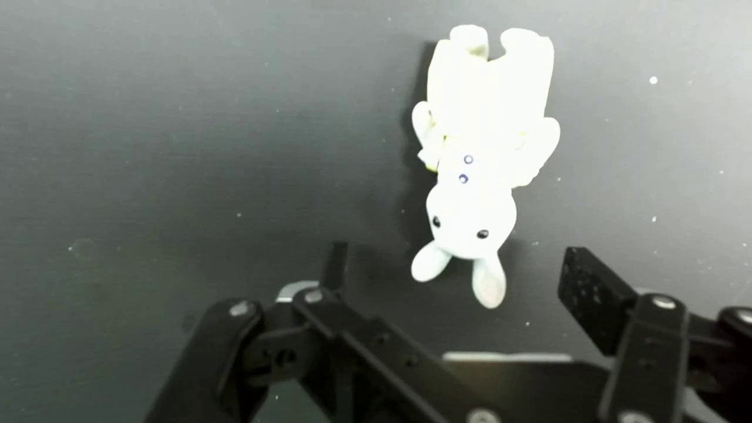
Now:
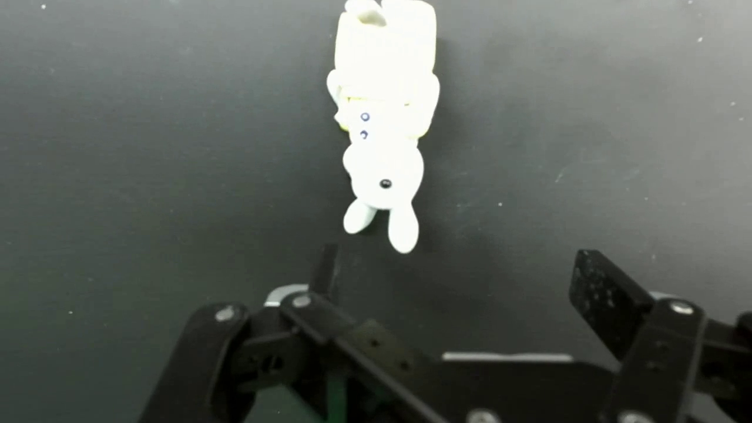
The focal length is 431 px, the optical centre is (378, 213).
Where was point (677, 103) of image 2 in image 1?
[438, 305]
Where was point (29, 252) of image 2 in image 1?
out of view
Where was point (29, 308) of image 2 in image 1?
out of view
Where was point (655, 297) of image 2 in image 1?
on the gripper
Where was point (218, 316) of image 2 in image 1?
on the gripper
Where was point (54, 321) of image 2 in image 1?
out of view
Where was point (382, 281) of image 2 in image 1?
out of view
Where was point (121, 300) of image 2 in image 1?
out of view
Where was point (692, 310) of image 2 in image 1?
on the gripper
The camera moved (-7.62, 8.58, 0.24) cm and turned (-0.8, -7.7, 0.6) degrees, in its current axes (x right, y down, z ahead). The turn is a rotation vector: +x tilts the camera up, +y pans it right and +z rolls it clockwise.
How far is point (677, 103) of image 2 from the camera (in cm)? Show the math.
In image 1: (438, 305)
Lens distortion: small
With the camera's turn undone = (438, 305) rotated by (0.8, 7.7, -0.6) degrees = (499, 300)
Parallax in y = 300 - 103 = 197 px
Pixels from centre = 300 - 213 = 87 px
Depth = (focal length * move down - pixels from centre * move ahead) / parallax = (431 * 8.58 - 87 * 0.24) / 197 = (3697.98 - 20.88) / 197 = 3677.1 / 197 = 18.7 cm
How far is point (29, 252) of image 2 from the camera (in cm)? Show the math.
In image 1: out of view, so can't triangulate
Depth by eye ≈ 21.5 cm
